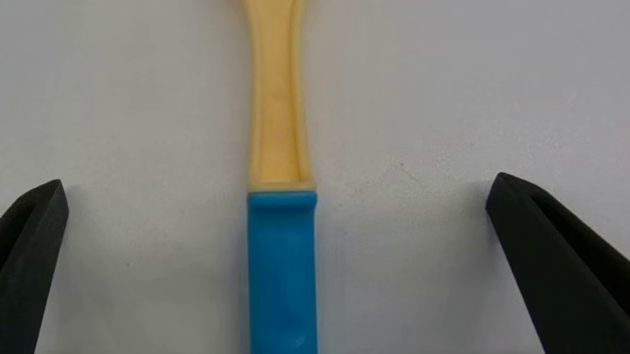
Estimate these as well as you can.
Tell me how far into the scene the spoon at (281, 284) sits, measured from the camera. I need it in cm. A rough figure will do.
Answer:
Roughly 12 cm from the viewpoint.
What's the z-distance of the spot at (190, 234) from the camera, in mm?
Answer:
About 126 mm from the camera.
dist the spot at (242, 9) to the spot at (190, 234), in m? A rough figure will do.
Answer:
Somewhere around 0.06 m.
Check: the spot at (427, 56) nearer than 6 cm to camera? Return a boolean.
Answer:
false
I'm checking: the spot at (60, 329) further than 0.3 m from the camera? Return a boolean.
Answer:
false
